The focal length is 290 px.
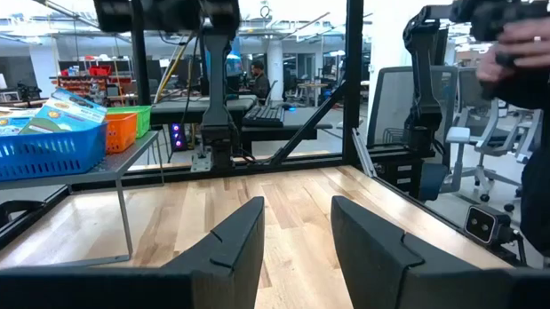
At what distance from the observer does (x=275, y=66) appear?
393.9cm

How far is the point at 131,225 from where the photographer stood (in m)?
0.514

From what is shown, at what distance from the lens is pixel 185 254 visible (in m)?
0.063

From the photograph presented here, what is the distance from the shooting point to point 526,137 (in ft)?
7.058

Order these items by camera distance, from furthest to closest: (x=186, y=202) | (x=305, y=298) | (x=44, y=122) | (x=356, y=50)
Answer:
(x=356, y=50) → (x=186, y=202) → (x=44, y=122) → (x=305, y=298)

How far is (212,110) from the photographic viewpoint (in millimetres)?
708

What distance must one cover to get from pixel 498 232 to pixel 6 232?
75.9 centimetres

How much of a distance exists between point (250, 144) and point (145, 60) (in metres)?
0.532

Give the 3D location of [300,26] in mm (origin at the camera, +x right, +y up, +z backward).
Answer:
(343, 1715, -3845)

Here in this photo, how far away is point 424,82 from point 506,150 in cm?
175.3

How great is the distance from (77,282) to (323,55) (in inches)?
168.31

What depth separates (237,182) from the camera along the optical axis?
2.343ft

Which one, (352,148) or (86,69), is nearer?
(352,148)

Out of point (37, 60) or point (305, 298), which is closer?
point (305, 298)

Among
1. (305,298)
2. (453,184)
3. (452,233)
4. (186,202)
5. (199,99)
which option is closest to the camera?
(305,298)

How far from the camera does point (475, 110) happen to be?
7.014 ft

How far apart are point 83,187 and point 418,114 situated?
0.909 metres

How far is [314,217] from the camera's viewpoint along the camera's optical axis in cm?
52.0

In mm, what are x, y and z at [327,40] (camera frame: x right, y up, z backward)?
(721, 1573, -3969)

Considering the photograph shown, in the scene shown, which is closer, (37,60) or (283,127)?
(283,127)

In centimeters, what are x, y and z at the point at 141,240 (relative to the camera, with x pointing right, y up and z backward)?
(-21.7, -14.0, -46.5)

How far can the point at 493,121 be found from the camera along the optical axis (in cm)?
204.9

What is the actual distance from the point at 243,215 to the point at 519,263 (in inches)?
18.01
